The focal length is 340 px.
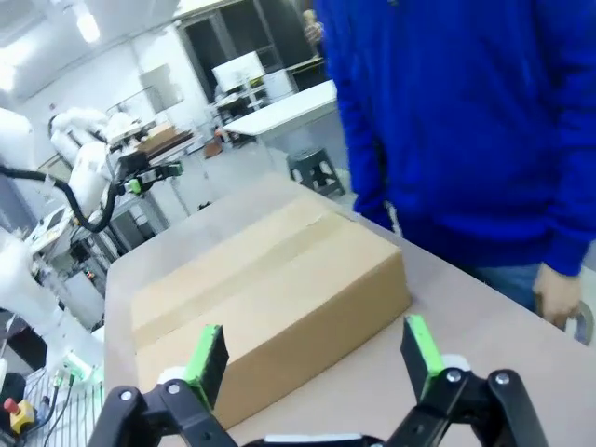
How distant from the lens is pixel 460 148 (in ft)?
1.34

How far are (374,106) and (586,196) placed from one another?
13.61 inches

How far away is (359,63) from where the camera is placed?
482 millimetres

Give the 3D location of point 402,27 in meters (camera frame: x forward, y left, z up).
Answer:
(0.367, -0.134, 0.263)

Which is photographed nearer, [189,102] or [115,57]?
[115,57]

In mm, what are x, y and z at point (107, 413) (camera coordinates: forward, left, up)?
(83, 60, -58)

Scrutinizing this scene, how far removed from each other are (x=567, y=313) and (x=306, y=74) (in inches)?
248.82

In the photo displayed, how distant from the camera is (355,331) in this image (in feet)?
1.32

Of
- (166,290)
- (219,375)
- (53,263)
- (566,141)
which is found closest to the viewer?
(219,375)

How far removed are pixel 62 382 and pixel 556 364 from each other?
3.315 feet

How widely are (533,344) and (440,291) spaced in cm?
15.7

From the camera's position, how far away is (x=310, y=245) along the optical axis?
458 millimetres

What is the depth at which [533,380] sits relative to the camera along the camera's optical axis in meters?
0.28

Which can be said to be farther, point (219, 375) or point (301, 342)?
point (301, 342)

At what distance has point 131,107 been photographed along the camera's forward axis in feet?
14.78

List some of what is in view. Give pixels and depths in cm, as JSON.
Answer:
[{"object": "carton", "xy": [271, 302], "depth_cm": 38.8}]

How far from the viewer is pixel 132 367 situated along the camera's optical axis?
1.693ft

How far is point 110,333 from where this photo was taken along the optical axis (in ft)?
2.03
